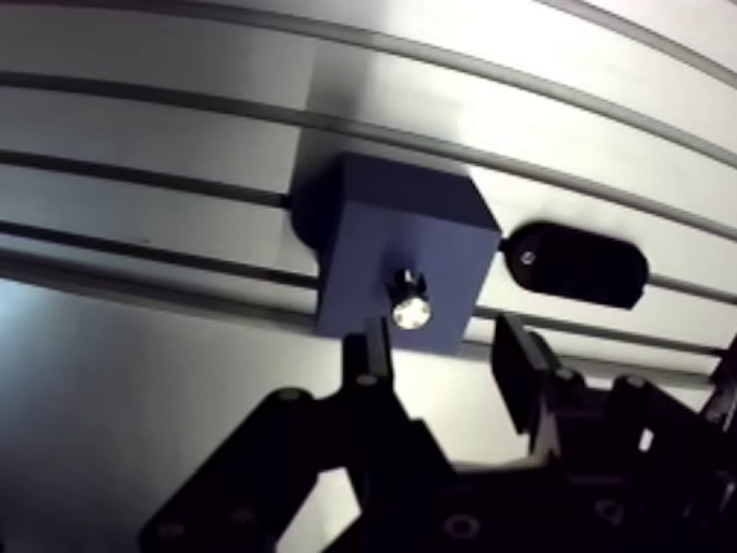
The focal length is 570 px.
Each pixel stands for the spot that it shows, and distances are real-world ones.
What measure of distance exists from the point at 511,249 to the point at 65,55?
0.283 meters

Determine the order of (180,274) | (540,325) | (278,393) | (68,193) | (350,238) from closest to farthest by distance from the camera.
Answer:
1. (278,393)
2. (350,238)
3. (68,193)
4. (180,274)
5. (540,325)

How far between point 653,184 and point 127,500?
0.482 meters

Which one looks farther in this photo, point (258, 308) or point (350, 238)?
point (258, 308)

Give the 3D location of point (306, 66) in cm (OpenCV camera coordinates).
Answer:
(-3.1, -10.9, 27.8)

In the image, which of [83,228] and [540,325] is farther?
[540,325]

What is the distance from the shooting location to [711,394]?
0.407 metres

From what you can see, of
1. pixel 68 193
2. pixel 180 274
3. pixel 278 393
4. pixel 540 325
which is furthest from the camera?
pixel 540 325

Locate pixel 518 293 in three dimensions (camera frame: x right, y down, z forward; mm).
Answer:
(97, 11, 356)

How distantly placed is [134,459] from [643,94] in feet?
1.466

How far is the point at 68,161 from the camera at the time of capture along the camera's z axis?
29.9 centimetres

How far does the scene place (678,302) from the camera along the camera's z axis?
1.213 feet

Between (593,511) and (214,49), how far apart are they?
271 millimetres

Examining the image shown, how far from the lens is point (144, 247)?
13.00 inches

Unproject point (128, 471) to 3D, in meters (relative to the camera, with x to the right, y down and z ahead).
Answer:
(-0.197, 0.161, 0.416)

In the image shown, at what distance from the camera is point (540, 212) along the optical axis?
1.078 ft

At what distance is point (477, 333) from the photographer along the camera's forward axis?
37.5 centimetres

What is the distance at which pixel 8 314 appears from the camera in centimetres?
33.3

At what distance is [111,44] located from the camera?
0.263 meters

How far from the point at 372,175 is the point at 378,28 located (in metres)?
0.077

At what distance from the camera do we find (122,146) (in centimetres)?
29.3

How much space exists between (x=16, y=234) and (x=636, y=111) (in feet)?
1.295

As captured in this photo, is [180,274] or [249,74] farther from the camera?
[180,274]
